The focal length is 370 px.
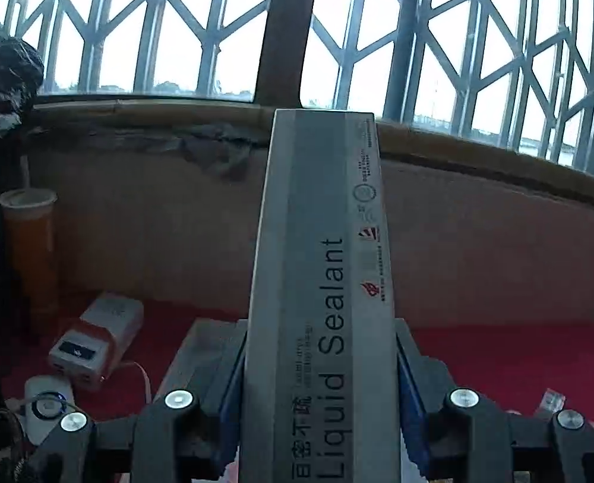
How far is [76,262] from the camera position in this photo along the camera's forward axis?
0.505 metres

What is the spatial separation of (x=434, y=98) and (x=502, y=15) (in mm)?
283

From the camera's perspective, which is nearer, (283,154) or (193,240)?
(283,154)

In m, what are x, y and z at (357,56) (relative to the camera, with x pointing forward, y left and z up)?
(0.637, -0.114, 0.359)

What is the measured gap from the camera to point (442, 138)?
0.519m

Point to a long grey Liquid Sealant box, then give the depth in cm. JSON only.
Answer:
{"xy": [324, 308], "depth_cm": 10.2}

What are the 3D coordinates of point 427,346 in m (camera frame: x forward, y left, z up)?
(0.526, -0.200, -0.165)

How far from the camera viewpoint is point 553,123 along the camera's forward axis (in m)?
0.706

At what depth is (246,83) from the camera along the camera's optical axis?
64.6cm

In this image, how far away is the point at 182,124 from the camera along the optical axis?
1.535 feet

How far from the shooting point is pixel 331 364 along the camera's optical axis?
9.2 centimetres

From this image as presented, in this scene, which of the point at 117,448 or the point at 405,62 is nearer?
the point at 117,448

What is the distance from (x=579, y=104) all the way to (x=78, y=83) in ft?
3.889

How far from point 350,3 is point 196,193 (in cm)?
47.5

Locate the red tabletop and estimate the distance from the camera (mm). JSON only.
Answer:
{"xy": [502, 361], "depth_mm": 491}

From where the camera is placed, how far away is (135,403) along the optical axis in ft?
1.127

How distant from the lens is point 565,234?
0.548 m

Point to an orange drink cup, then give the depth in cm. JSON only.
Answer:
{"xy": [29, 249], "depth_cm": 39.1}

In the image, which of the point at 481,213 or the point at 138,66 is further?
the point at 138,66

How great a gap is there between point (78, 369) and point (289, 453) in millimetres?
355
